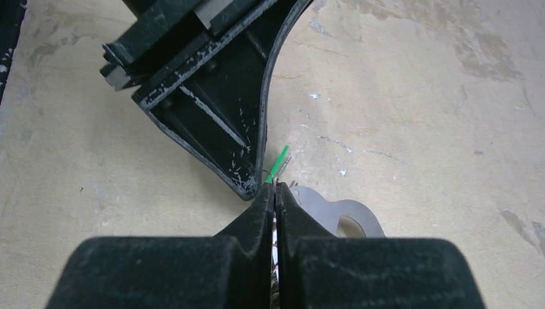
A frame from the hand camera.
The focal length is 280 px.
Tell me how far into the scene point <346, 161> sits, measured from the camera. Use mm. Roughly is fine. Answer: From the viewpoint of this photo, point <346, 161> is 217 mm away.
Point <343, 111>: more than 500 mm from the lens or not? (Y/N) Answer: N
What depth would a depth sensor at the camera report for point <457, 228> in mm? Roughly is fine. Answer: The distance from the camera to point <457, 228> is 212 mm.
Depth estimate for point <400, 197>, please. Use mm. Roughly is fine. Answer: From the viewpoint of this photo, point <400, 197> is 213 mm away.
